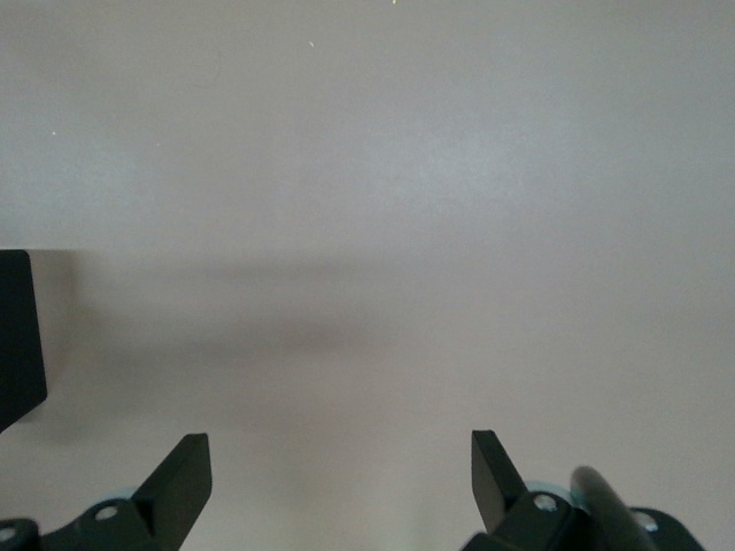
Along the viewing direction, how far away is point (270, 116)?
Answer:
22.6 inches
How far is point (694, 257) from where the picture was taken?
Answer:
23.1 inches
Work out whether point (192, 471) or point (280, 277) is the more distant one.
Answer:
Point (280, 277)
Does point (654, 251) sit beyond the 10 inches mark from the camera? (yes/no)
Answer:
Yes
